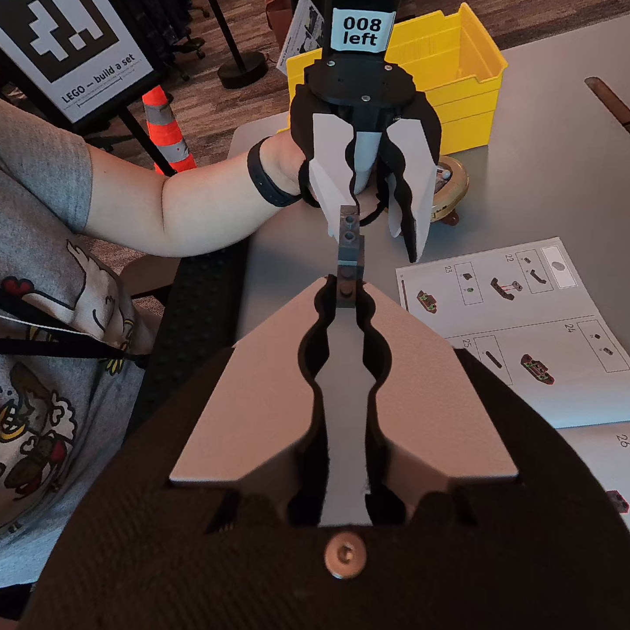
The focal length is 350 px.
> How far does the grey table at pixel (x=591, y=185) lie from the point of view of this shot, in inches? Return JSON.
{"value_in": 14.4}
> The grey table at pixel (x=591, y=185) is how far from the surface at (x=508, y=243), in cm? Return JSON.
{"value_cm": 12.4}
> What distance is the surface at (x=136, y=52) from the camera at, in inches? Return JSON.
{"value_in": 29.1}
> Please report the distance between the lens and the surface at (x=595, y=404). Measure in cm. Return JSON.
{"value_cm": 25.0}
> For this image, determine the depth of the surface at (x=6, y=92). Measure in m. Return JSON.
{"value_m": 2.314}
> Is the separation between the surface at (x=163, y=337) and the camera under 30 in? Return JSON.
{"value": true}
